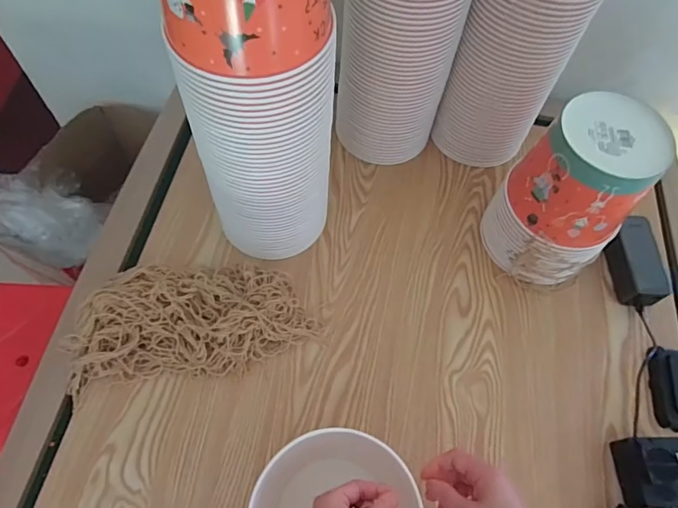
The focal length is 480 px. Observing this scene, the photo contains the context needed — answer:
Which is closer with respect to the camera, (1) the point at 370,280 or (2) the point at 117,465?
(2) the point at 117,465

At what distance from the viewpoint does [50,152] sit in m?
1.12

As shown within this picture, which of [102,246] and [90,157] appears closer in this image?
[102,246]

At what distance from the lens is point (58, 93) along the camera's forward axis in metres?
1.14

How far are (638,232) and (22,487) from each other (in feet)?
2.88

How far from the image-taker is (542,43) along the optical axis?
625mm

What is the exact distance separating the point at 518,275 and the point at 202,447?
0.50m

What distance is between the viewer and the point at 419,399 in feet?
2.07

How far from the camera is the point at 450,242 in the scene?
744 millimetres

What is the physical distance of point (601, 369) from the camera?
2.167 ft

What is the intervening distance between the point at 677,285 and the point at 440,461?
0.51 meters

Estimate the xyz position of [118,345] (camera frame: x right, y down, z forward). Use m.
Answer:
(-0.279, 0.116, 0.602)

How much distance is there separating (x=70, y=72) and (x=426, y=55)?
0.93m

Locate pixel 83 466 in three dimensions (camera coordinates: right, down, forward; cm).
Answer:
(-30.4, 25.3, 56.7)

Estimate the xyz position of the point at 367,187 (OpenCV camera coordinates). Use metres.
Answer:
(0.047, -0.109, 0.786)

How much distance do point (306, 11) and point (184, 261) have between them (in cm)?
41.3

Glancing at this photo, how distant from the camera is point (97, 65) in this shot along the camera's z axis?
1186mm

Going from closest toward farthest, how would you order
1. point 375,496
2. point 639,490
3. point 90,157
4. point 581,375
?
point 375,496, point 639,490, point 581,375, point 90,157

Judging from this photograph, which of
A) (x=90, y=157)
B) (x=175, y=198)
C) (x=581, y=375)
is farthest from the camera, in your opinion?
(x=90, y=157)

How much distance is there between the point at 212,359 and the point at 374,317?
227 mm

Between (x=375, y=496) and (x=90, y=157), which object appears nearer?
(x=375, y=496)

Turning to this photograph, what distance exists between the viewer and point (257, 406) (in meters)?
0.61

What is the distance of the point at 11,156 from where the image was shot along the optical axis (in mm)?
1775
